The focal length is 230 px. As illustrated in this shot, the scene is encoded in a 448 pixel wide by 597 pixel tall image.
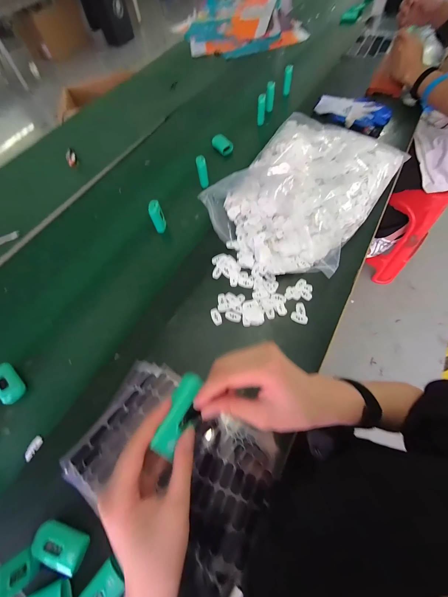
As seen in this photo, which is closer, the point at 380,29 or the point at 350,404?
the point at 350,404

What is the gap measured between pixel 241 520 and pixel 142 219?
0.69 meters

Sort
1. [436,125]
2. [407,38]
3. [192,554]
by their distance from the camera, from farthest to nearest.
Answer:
[436,125] > [407,38] > [192,554]

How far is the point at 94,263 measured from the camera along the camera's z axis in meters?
0.61

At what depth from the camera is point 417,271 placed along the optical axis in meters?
1.19

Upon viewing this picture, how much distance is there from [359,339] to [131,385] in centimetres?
108.0

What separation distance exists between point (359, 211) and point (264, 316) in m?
0.30

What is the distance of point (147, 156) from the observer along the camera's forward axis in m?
0.67

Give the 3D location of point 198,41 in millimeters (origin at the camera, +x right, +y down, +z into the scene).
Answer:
(-111, -1111, 1008)

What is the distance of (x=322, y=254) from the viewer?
1.596ft

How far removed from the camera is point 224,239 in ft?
1.70

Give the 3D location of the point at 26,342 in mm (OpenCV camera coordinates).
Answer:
(-428, 96, 506)

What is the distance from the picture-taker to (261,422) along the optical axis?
20.4 cm

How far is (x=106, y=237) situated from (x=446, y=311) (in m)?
1.46

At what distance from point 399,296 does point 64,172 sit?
60.26 inches

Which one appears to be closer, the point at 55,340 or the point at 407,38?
the point at 55,340

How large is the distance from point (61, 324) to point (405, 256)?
139.7 cm

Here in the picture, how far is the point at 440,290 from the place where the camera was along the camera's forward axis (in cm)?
114.6

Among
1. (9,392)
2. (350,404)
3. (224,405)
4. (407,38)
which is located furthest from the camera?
(407,38)

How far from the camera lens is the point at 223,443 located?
357 millimetres

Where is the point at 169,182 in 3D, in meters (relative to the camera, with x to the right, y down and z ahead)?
(-0.160, -0.340, 0.683)

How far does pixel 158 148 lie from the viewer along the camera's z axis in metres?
0.67

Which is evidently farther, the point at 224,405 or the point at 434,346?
the point at 434,346
